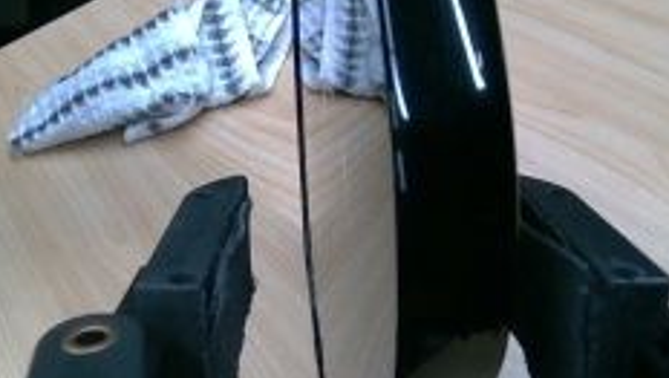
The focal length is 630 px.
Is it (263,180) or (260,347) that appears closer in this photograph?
(260,347)

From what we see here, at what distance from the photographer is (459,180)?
0.064 m

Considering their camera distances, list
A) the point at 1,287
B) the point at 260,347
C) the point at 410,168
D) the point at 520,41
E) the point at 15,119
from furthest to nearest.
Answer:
1. the point at 15,119
2. the point at 520,41
3. the point at 1,287
4. the point at 260,347
5. the point at 410,168

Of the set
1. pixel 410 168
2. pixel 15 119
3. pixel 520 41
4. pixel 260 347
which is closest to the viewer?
pixel 410 168

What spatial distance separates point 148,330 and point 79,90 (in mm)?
348

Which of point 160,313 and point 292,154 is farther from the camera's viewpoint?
point 292,154

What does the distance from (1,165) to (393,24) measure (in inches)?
15.74

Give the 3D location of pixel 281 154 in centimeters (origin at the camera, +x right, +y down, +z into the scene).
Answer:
(-3.1, -2.0, 36.0)

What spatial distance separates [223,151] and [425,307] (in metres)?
0.314

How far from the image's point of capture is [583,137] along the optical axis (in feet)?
1.080

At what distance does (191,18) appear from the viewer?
39.7 centimetres

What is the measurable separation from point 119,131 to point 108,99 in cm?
3.0

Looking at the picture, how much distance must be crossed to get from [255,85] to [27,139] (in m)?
0.148

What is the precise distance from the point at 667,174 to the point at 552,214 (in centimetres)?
25.2

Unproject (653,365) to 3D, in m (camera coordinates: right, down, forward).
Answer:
(0.036, 0.020, 0.071)

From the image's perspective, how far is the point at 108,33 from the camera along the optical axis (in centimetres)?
48.6

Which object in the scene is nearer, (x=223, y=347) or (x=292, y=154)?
(x=223, y=347)

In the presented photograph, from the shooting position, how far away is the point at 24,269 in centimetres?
33.5

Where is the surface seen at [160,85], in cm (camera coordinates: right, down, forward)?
(-10.6, -6.3, 37.6)

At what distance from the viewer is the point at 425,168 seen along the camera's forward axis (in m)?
0.063

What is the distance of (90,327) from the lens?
0.068 metres

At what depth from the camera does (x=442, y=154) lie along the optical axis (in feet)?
0.208

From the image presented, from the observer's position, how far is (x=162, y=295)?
7.1 cm
